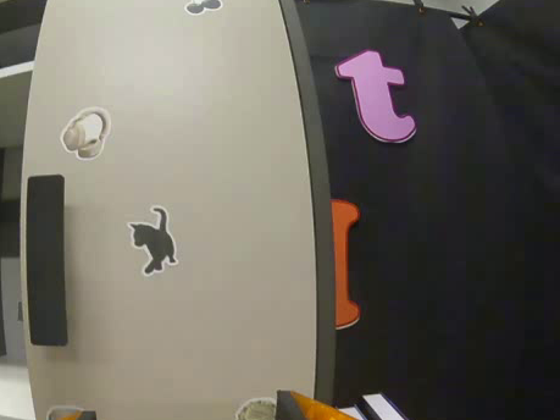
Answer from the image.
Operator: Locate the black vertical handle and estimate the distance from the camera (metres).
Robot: (46, 260), 0.239 m
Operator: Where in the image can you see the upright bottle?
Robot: Not visible.
